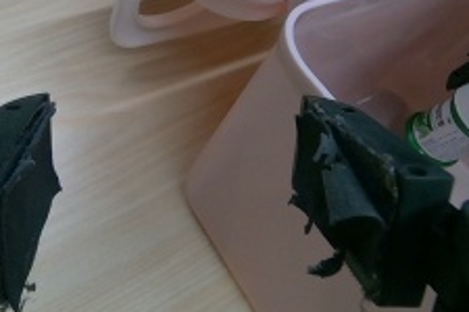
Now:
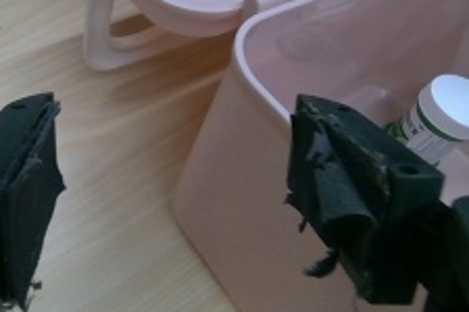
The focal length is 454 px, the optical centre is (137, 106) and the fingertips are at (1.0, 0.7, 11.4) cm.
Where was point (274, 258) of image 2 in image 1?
[282, 246]
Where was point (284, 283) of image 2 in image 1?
[290, 272]
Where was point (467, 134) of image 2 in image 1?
out of view
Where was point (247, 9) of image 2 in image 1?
out of view
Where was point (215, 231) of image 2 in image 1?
[231, 215]
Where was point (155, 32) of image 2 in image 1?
[182, 14]
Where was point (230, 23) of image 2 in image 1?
[276, 9]
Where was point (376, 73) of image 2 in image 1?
[395, 74]
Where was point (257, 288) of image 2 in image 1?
[267, 273]
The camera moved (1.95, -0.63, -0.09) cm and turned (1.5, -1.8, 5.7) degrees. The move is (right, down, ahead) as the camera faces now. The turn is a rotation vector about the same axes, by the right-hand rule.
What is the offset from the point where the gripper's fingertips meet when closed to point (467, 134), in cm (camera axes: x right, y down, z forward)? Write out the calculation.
Same point in image 1: out of view, so can't triangulate
Depth ≈ 25.3 cm
Right of the camera ≈ 18.6 cm
Down from the camera ≈ 1.6 cm
Offset = (right, down, depth) - fingertips = (18.6, 1.6, 25.3) - (1.0, 0.7, 11.4) = (17.6, 0.9, 13.9) cm
Would closing now pinch that exact spot? no
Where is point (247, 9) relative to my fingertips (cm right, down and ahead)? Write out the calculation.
Same point in image 1: out of view, so can't triangulate
Depth ≈ 17.2 cm
Right of the camera = (x - centre x) · depth / focal length = (247 - 137) · 17.2 / 454 = 4.2 cm
Down from the camera = (y - centre y) · depth / focal length = (9 - 106) · 17.2 / 454 = -3.7 cm
Offset = (right, down, depth) - fingertips = (4.2, -3.7, 17.2) - (1.0, 0.7, 11.4) = (3.2, -4.4, 5.8) cm
Would closing now pinch that exact spot? no
